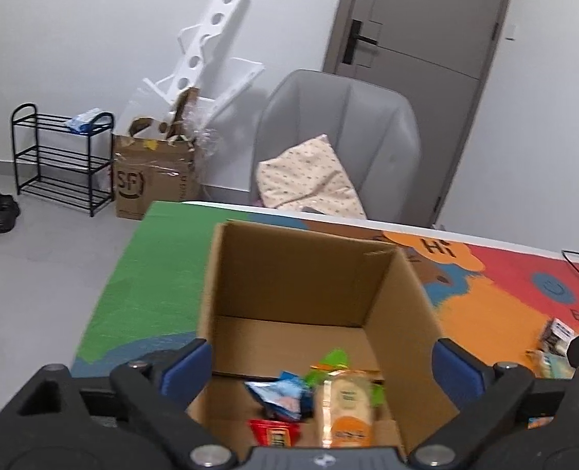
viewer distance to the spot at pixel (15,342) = 3 feet
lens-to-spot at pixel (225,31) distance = 6 feet
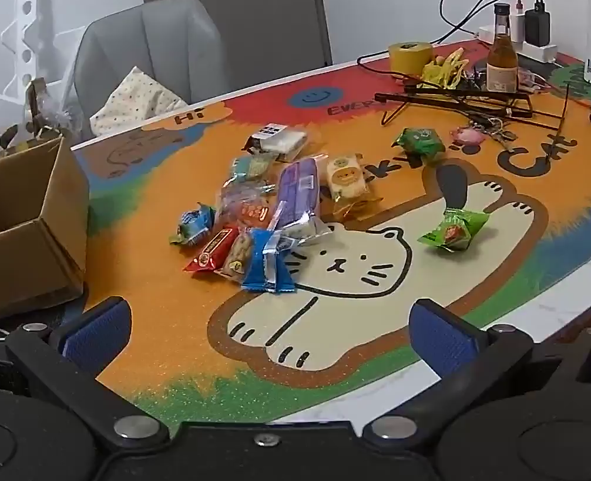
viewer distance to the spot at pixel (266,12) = 7 feet
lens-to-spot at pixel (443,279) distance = 1 foot
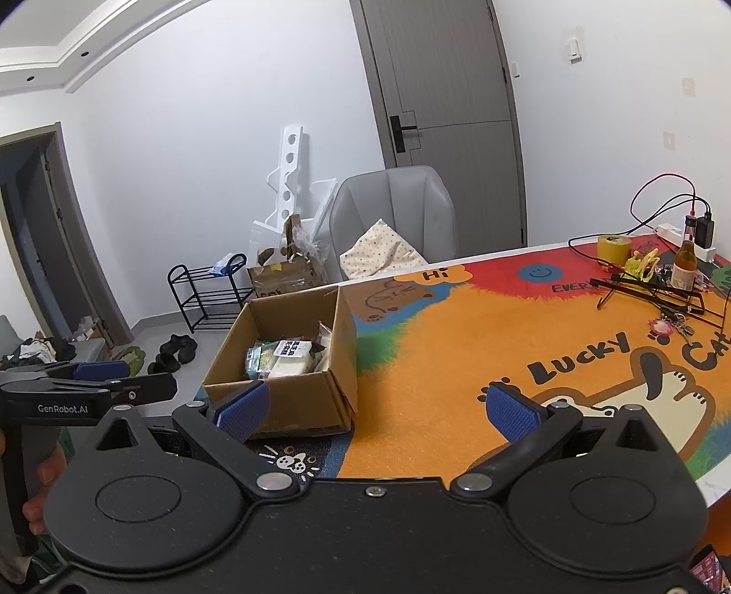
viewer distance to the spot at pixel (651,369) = 1 foot
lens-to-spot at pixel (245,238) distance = 7 feet
